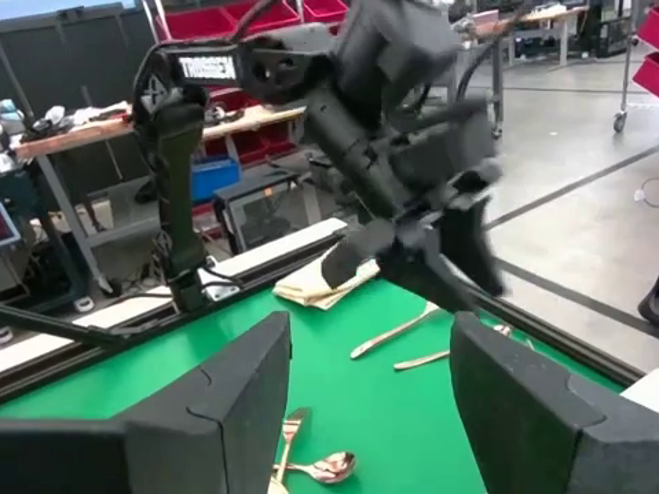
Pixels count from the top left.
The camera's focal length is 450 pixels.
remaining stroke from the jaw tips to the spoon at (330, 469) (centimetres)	25.4
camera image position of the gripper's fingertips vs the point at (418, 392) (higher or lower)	higher
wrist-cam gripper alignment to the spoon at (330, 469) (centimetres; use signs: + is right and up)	(-0.9, -32.0)
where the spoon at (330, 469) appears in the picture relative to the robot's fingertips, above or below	below
